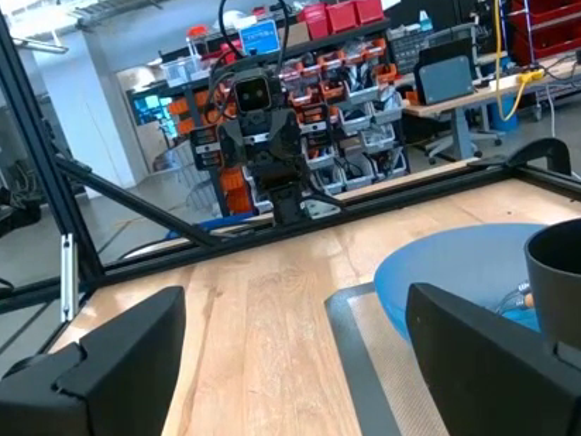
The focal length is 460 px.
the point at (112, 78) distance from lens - 5.3 m
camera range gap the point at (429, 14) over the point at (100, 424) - 4.9 m
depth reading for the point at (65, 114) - 5.3 m
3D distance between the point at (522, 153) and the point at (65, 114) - 5.6 m
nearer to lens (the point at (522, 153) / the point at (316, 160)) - the point at (522, 153)
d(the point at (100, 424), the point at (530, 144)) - 0.8 m
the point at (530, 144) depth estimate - 0.8 m
